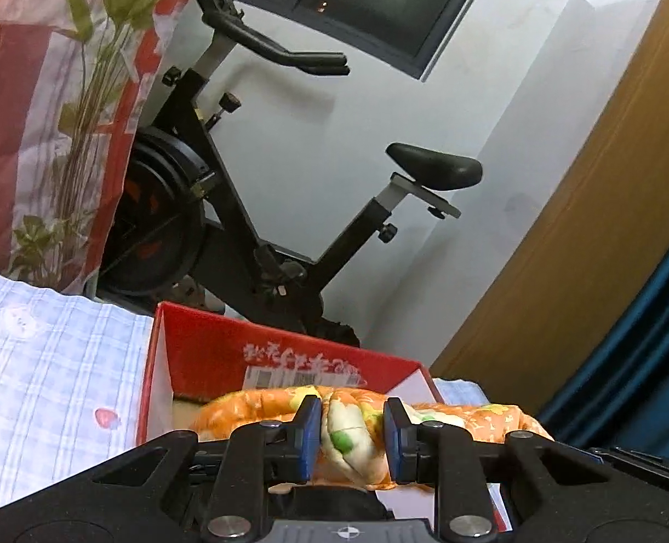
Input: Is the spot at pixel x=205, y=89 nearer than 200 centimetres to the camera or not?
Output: Yes.
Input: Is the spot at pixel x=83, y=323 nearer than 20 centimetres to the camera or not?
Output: No.
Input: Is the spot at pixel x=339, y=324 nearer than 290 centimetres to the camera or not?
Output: Yes.
